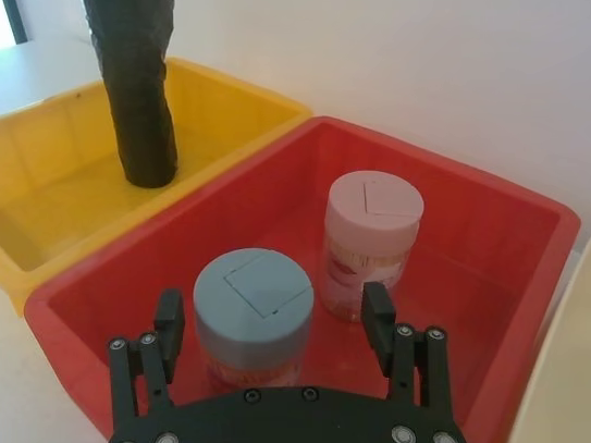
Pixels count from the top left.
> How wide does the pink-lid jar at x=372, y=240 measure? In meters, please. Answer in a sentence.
The pink-lid jar at x=372, y=240 is approximately 0.045 meters in width.
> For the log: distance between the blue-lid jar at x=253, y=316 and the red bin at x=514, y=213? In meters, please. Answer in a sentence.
The distance separating the blue-lid jar at x=253, y=316 and the red bin at x=514, y=213 is roughly 0.182 meters.
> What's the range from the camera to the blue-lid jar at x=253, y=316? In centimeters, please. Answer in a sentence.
The z-distance from the camera to the blue-lid jar at x=253, y=316 is 16.7 centimeters.
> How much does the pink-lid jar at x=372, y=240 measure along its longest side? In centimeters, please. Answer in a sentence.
The estimated length of the pink-lid jar at x=372, y=240 is 8.9 centimeters.
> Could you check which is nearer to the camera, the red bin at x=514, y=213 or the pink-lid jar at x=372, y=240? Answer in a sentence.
In the comparison between the red bin at x=514, y=213 and the pink-lid jar at x=372, y=240, the closer to the camera is the pink-lid jar.
